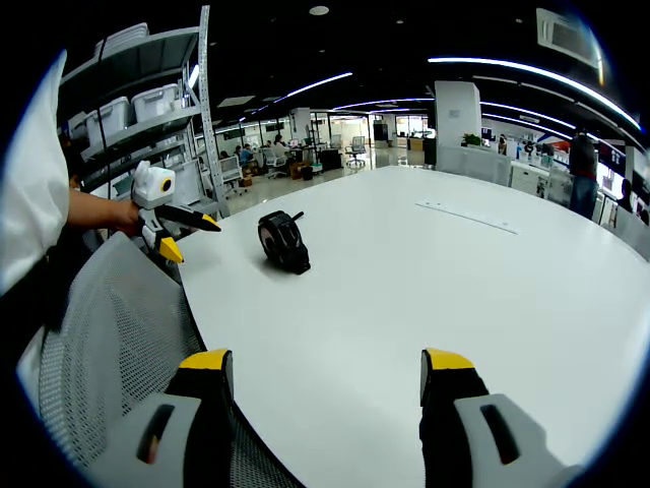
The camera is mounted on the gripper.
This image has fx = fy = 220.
What's the depth of the spot at pixel (264, 404) in this frame? Answer in centimetres. -> 15.5 centimetres
I need to know which is nearer the camera, the spot at pixel (395, 343) or the spot at pixel (390, 155). -> The spot at pixel (395, 343)
Compute the depth of the spot at pixel (503, 205) in camera coordinates. Answer in centimetres. -> 50.7 centimetres
which is deeper the spot at pixel (362, 434) or the spot at pixel (222, 143) -> The spot at pixel (222, 143)
Depth of the spot at pixel (249, 198) from the viewer? Answer in centimetres. -> 358.9 centimetres
